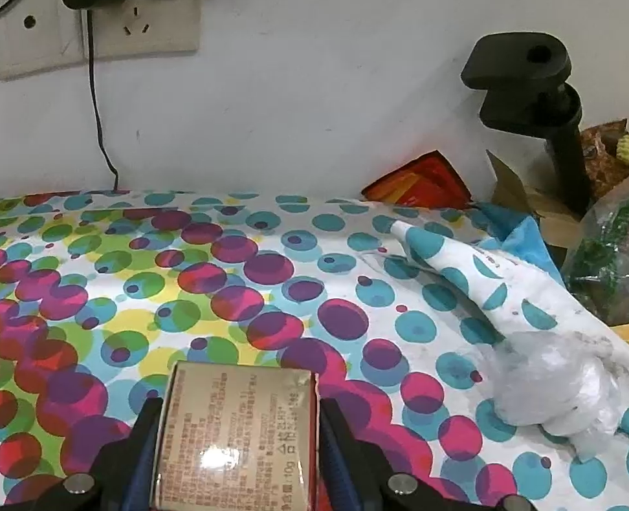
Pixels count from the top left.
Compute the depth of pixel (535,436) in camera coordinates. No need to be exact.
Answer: 16 cm
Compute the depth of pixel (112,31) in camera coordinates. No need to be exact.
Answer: 22 cm
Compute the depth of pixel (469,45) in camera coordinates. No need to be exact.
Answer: 26 cm
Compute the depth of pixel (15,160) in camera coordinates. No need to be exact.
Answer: 27 cm
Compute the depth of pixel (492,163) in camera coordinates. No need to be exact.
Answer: 31 cm
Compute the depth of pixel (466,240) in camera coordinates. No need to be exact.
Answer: 28 cm
